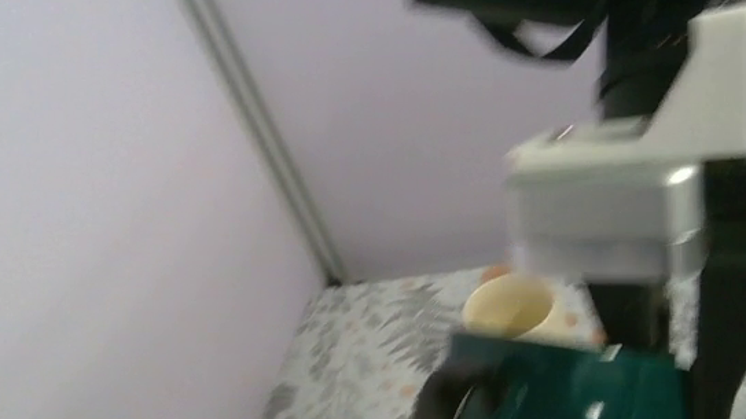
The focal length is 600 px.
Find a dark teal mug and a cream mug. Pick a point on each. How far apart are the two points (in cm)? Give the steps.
Dark teal mug: at (533, 410), depth ≈ 18.5 cm
Cream mug: at (513, 309), depth ≈ 63.8 cm
Difference across the image ≈ 10.8 cm
Depth difference = 63.8 - 18.5 = 45.3 cm
Total distance = sqrt(difference across the image^2 + depth difference^2) = sqrt(10.8^2 + 45.3^2) = 46.6 cm
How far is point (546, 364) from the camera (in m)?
0.185
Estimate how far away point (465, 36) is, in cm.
66.1
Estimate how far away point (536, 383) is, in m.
0.186
